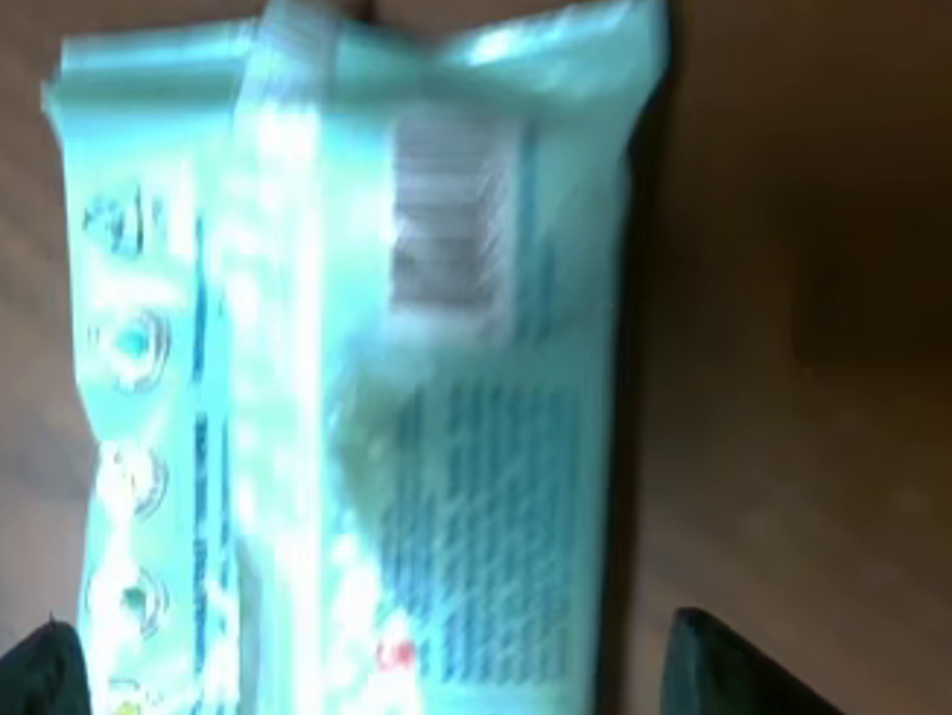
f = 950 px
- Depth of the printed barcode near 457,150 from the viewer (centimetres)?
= 12
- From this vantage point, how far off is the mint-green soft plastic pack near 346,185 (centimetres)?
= 12
